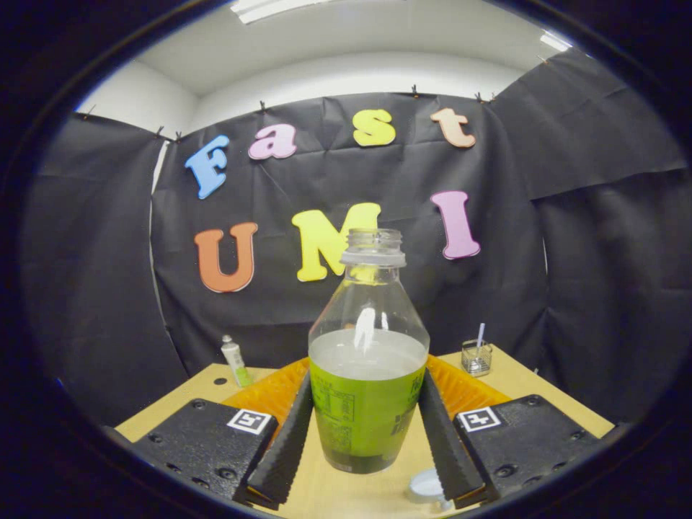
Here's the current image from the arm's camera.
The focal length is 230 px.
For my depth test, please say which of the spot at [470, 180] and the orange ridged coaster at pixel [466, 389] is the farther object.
the spot at [470, 180]
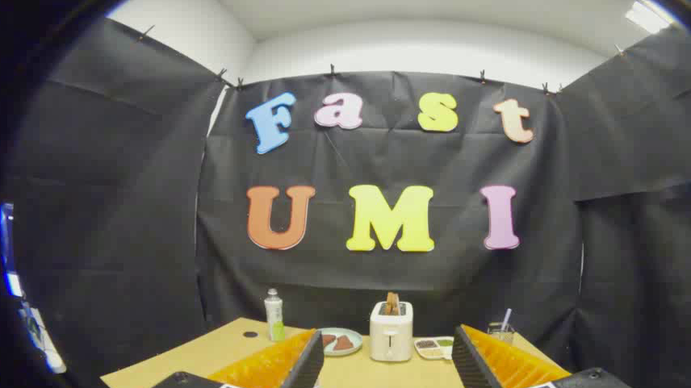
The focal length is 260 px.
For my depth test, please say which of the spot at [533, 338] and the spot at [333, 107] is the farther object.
the spot at [333, 107]
